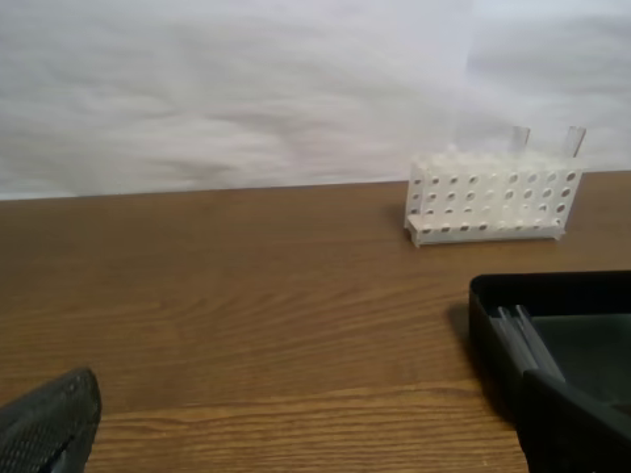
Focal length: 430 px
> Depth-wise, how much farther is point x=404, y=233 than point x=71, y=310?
0.128 meters
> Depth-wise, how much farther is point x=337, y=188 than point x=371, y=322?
0.257 meters
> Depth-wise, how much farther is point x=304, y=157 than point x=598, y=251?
0.143 meters
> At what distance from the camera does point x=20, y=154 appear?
0.572 meters
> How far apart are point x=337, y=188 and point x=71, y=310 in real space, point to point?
0.382 meters
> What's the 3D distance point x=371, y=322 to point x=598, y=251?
0.293 meters
